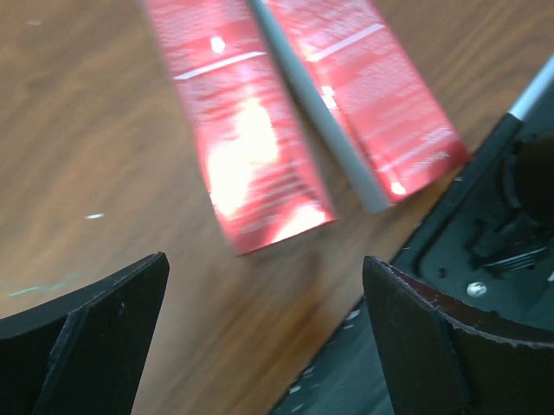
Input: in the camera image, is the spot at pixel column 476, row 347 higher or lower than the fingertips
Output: lower
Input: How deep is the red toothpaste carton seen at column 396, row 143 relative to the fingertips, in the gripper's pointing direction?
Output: 6.9 cm
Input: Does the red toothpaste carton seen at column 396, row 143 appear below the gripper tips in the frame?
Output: no
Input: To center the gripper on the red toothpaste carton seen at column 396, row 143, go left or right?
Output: right
